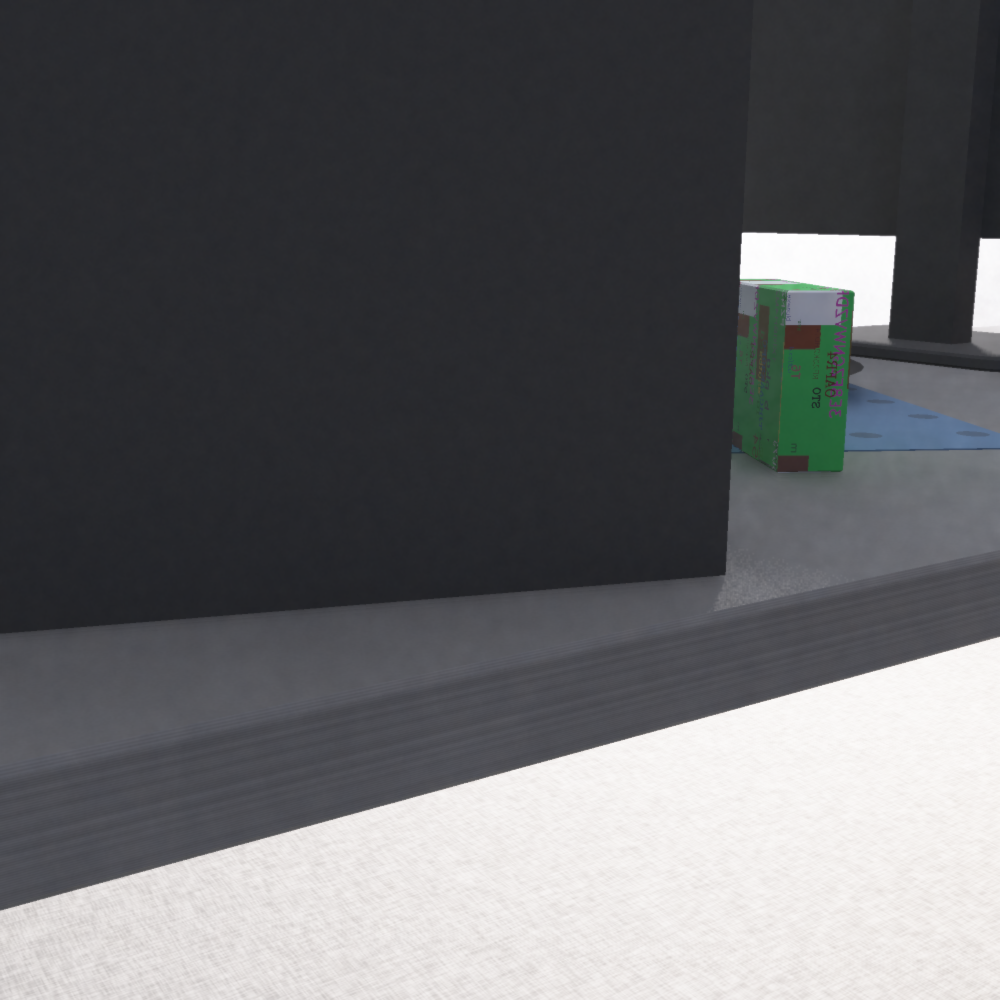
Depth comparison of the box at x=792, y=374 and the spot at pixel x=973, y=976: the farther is the spot at pixel x=973, y=976.
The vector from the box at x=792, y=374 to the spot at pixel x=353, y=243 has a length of 0.241 metres.
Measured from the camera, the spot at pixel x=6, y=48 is 0.285 metres away.
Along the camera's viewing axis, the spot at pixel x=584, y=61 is 0.324 metres out.
